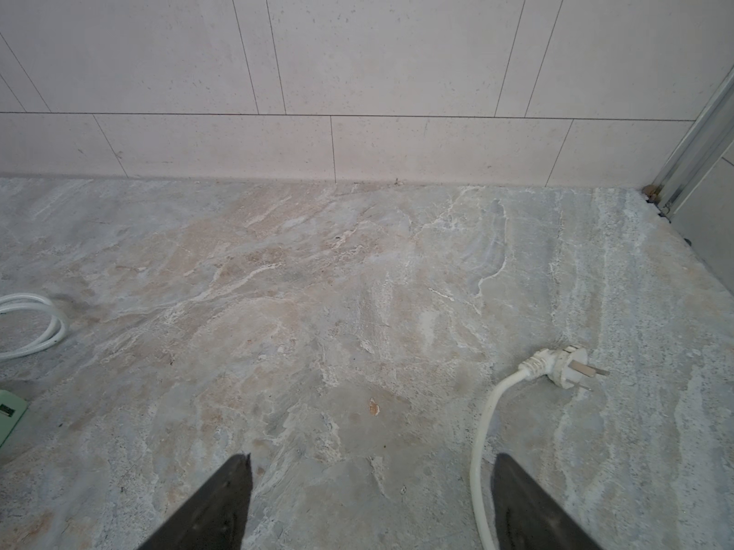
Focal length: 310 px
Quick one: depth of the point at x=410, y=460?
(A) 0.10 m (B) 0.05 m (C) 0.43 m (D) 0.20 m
D
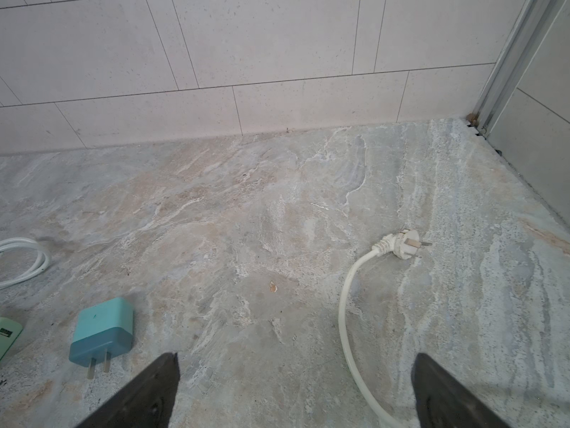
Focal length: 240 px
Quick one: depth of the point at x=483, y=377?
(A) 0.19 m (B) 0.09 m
A
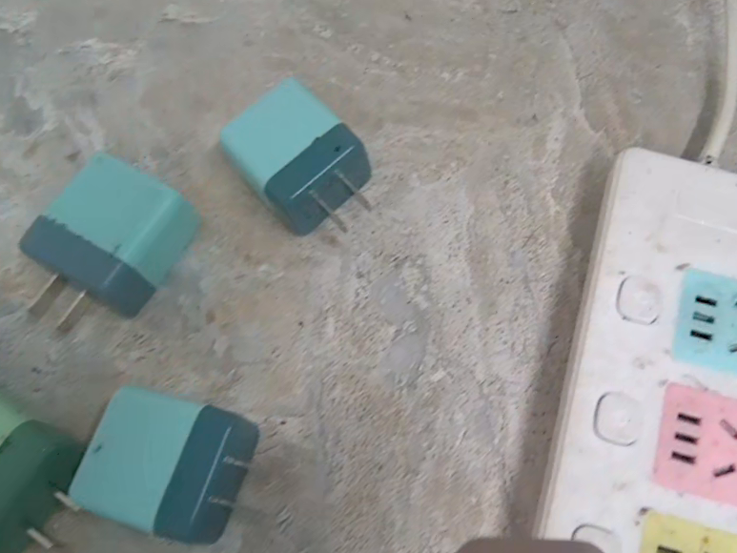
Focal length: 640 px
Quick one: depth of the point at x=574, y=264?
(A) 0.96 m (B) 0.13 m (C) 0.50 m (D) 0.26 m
D
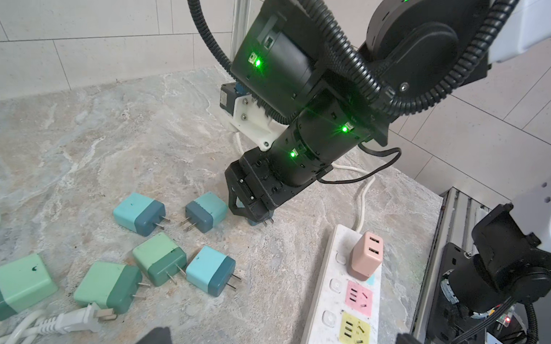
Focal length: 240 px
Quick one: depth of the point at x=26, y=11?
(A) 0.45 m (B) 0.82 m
A
